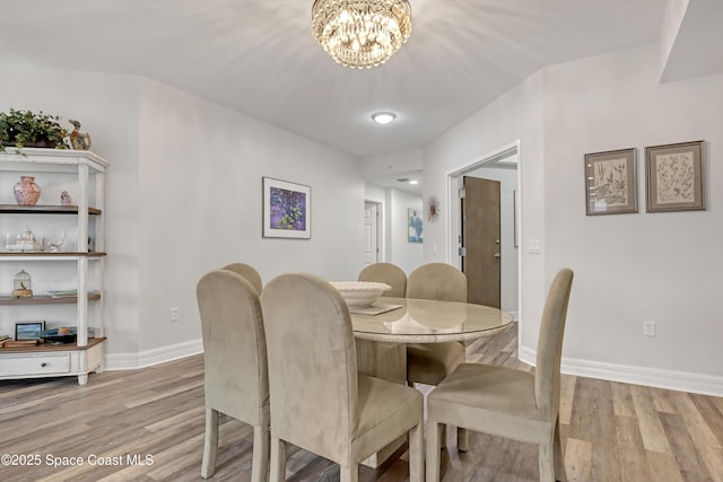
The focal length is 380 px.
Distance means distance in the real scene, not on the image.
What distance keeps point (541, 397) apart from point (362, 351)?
2.59 feet

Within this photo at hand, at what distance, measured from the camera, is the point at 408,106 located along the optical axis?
13.2 ft

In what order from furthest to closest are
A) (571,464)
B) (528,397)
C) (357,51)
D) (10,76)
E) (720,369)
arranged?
(10,76)
(720,369)
(357,51)
(571,464)
(528,397)

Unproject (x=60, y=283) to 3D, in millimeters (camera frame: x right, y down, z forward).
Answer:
(-2482, 354, 3137)

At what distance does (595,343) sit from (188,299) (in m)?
3.61

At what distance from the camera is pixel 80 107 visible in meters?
3.24

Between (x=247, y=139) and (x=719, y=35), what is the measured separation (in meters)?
3.96

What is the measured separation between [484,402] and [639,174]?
2.47m

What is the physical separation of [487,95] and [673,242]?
6.59ft

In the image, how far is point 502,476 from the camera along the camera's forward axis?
1.69m

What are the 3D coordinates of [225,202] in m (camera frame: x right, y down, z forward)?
(-1.45, -0.41, 4.05)

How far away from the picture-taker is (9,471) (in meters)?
1.74

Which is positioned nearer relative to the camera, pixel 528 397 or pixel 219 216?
pixel 528 397

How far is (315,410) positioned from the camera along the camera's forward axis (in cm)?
129

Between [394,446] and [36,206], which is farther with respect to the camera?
[36,206]

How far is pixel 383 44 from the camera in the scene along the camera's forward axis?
6.86ft

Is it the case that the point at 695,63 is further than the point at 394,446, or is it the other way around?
the point at 695,63

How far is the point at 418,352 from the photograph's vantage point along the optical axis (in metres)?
2.14

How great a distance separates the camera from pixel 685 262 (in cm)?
273

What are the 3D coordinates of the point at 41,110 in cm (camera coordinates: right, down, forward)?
(-265, -109, 315)

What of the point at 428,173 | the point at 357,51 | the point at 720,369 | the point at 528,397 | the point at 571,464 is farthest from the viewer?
the point at 428,173

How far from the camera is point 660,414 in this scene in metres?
2.30

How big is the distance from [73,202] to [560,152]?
4.06m
